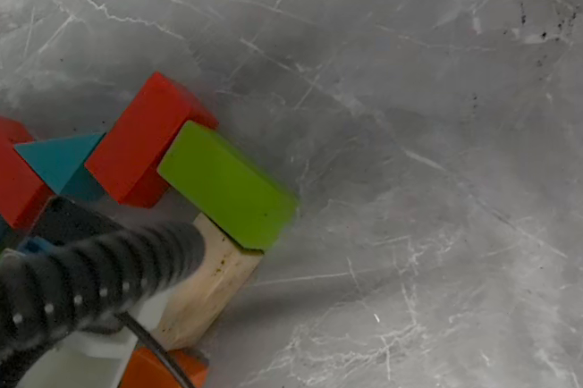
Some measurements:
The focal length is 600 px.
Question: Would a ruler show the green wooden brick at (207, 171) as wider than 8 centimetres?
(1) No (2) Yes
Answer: 1

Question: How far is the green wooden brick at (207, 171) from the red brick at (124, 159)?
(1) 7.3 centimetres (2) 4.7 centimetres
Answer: 2

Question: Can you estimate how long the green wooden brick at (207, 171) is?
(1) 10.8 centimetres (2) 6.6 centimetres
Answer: 2

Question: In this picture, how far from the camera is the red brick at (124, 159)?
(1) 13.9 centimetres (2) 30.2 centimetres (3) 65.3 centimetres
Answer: 2

